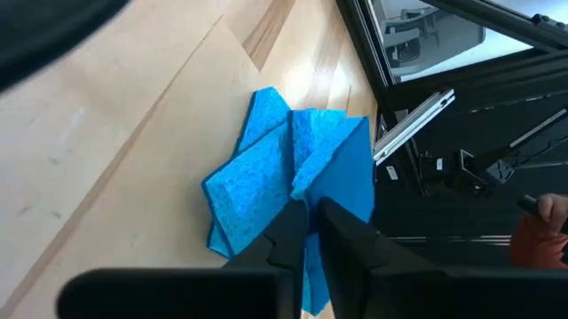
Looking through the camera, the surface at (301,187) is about 4.2 inches away.
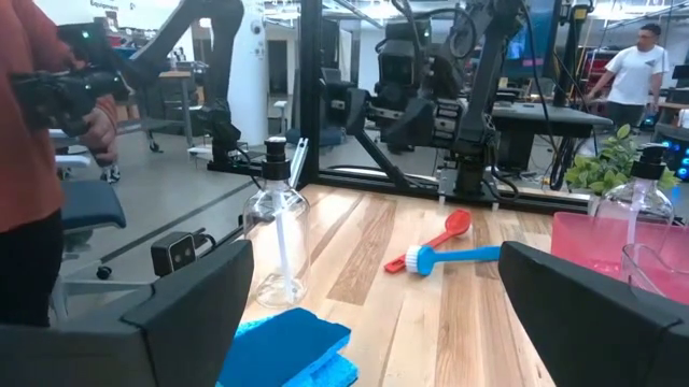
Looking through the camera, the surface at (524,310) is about 3.7 inches away.
